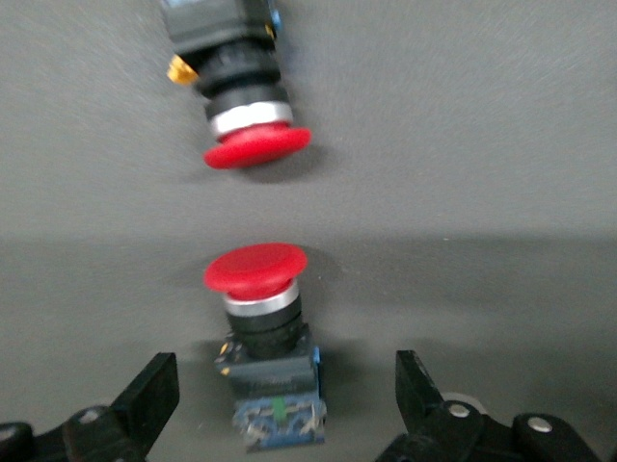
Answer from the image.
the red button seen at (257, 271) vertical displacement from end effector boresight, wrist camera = 2.0 inches up.
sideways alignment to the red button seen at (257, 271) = 0.3 inches to the left.
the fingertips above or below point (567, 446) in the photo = Above.
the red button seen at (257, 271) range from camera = 5.3 inches.
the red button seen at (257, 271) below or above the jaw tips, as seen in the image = Above.
